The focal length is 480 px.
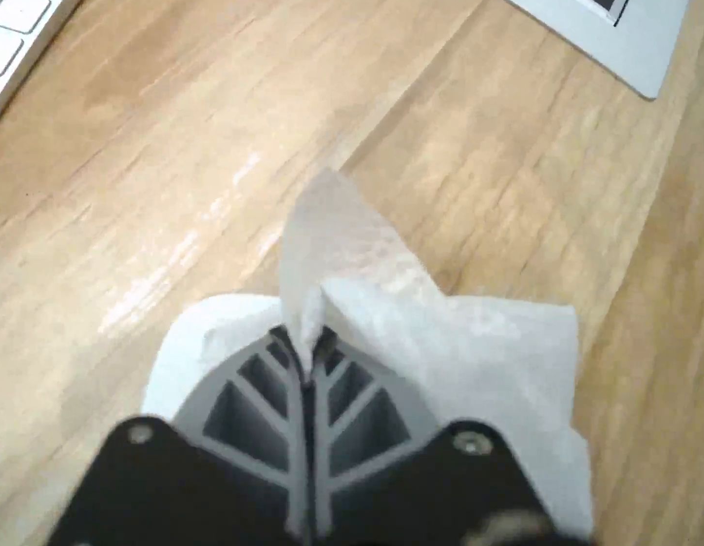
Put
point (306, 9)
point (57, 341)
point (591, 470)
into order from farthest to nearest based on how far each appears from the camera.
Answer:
point (306, 9) → point (591, 470) → point (57, 341)

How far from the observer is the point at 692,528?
0.481 feet

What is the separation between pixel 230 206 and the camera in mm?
142

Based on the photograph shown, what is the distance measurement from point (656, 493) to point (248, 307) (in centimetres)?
14.1

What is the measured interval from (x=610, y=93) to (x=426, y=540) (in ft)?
0.63

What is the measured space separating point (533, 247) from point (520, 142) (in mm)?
40

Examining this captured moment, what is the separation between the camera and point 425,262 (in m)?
0.15

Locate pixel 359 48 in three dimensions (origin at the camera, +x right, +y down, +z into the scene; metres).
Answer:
(0.004, -0.083, 0.167)

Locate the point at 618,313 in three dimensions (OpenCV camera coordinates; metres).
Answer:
(0.089, 0.014, 0.160)

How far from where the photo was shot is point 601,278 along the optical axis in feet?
0.53

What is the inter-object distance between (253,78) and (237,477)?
0.421ft

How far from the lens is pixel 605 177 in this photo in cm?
17.5

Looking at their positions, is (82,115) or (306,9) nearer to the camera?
(82,115)

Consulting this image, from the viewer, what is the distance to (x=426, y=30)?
176 mm

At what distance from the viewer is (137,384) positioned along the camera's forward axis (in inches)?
4.87

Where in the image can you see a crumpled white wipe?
[394, 276]

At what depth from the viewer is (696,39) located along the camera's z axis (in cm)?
21.3
